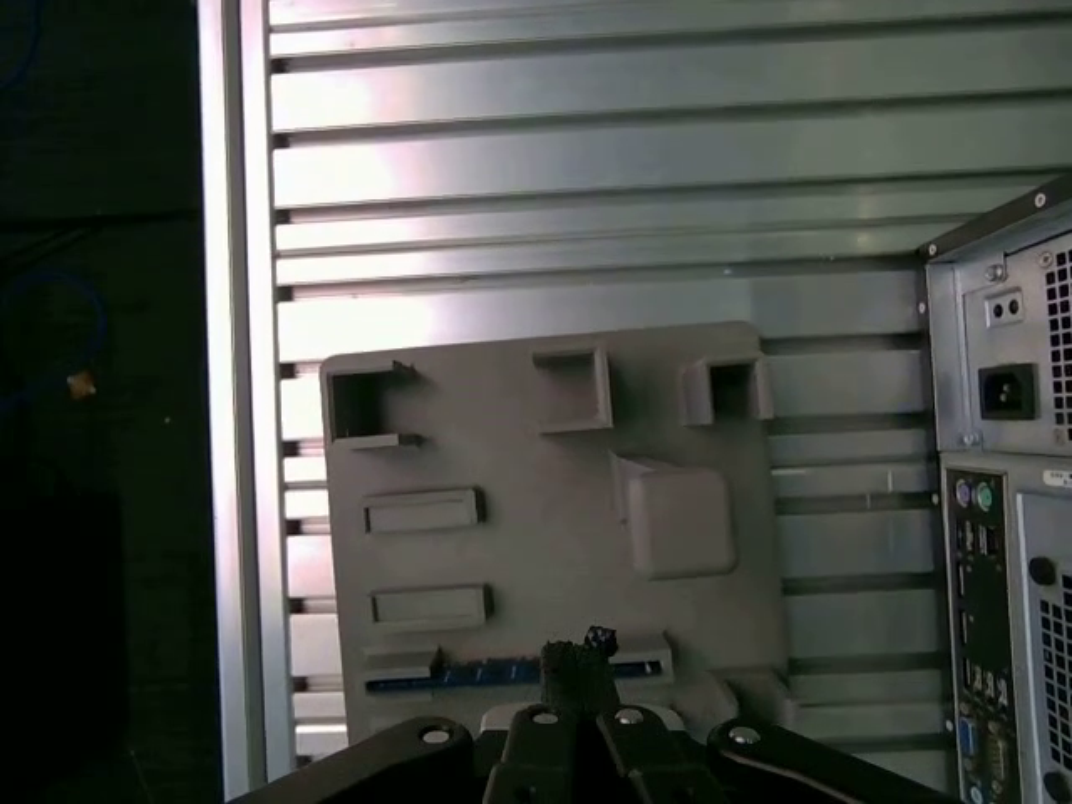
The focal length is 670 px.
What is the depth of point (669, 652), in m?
0.299
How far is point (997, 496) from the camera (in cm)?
27.5
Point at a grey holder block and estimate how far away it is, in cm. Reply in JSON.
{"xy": [724, 389], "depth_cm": 31.7}
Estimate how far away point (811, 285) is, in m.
0.330
